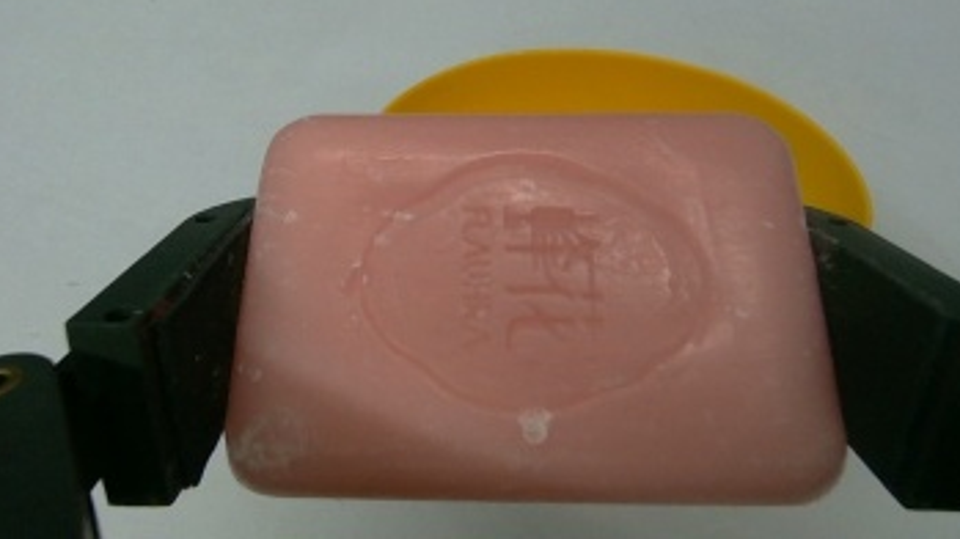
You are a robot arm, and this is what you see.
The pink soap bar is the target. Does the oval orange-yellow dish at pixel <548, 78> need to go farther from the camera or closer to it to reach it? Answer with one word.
Closer
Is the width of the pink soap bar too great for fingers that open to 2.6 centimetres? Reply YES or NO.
YES
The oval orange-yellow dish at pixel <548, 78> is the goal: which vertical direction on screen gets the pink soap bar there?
Up
